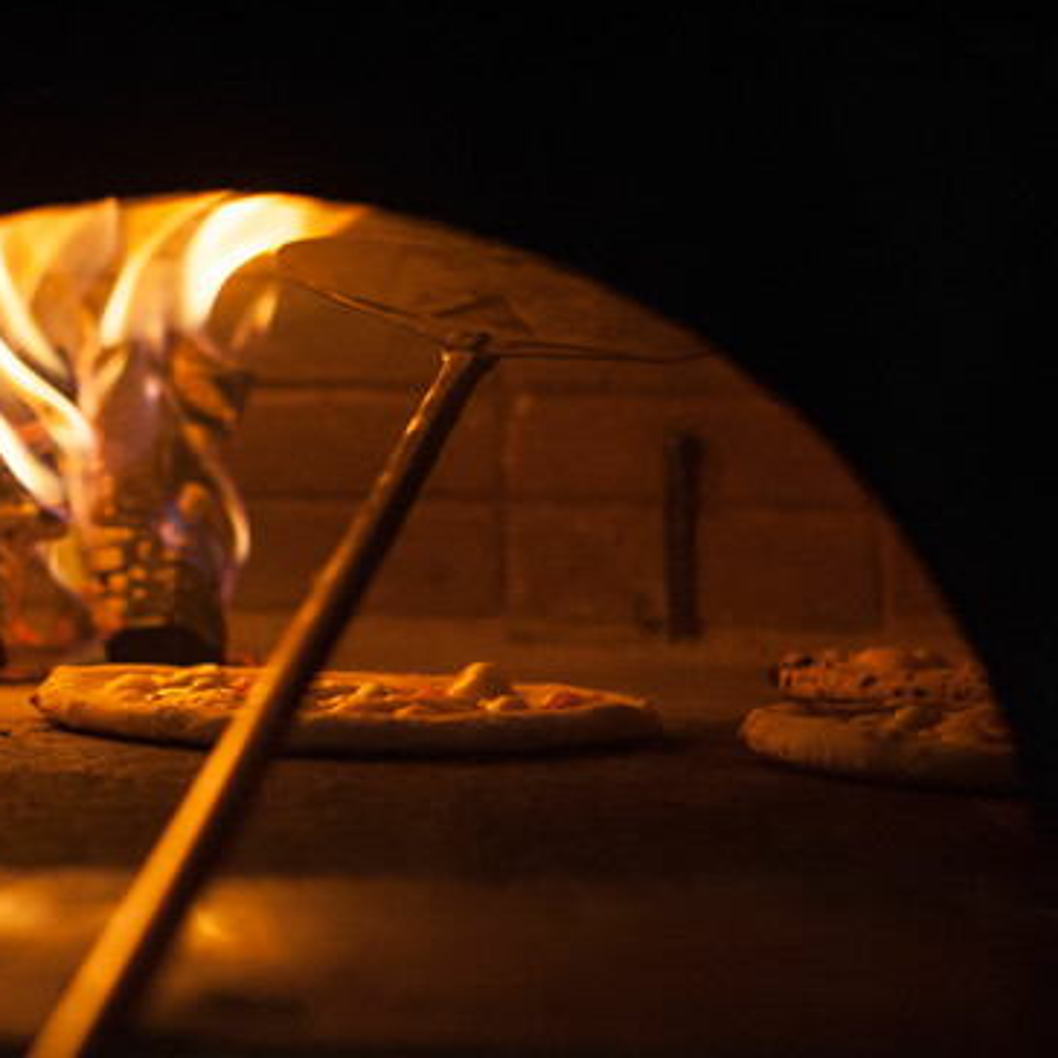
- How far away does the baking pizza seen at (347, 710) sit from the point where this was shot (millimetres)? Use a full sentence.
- Looking through the camera, the baking pizza seen at (347, 710) is about 1424 mm away.
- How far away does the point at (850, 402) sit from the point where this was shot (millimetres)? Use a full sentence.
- Looking through the camera, the point at (850, 402) is about 1183 mm away.
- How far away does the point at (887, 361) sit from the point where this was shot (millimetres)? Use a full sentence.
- Looking through the camera, the point at (887, 361) is about 1176 mm away.
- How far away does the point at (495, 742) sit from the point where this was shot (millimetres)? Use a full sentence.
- Looking through the camera, the point at (495, 742) is about 1387 mm away.
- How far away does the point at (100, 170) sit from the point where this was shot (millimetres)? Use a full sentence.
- Looking through the camera, the point at (100, 170) is about 1228 mm away.
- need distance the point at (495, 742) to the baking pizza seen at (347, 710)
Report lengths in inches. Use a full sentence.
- The vector from the point at (495, 742) to the baking pizza seen at (347, 710) has a length of 3.1 in.
